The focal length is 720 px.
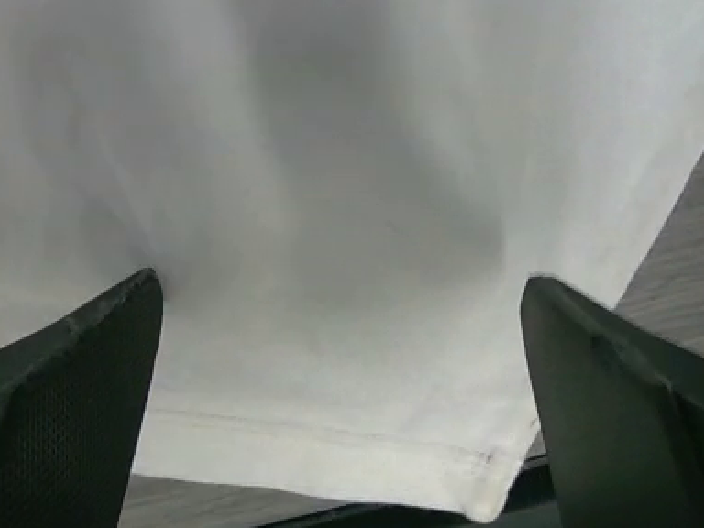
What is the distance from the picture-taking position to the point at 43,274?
0.15 metres

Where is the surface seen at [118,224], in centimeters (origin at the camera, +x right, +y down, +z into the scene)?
(-4.7, -0.8, 14.5)

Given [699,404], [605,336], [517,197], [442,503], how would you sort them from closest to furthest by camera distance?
[699,404], [605,336], [517,197], [442,503]

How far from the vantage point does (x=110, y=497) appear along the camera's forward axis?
0.12 metres

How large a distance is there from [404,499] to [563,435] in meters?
0.09

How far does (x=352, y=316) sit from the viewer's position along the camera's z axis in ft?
0.55

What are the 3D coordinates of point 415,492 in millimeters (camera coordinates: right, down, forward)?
(17, 62, 201)

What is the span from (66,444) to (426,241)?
8.5 cm

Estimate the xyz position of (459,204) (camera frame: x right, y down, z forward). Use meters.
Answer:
(0.023, -0.013, 0.155)

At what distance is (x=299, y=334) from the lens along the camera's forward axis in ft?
0.55

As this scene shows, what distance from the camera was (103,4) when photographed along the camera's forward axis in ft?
0.40

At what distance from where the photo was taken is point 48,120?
13.1cm

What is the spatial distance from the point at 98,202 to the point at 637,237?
0.12 meters

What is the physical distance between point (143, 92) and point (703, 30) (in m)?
0.11

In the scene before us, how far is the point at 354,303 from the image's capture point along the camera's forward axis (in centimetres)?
16.4

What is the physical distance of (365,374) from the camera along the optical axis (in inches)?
6.93

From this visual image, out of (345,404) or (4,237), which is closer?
(4,237)

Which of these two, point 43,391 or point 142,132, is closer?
point 43,391

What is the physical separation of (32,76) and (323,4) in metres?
0.05

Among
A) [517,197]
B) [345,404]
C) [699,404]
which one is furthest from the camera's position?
[345,404]

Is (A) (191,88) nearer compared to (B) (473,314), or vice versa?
(A) (191,88)

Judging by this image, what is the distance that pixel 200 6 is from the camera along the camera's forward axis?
124 mm

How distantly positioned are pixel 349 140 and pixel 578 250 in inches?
2.44
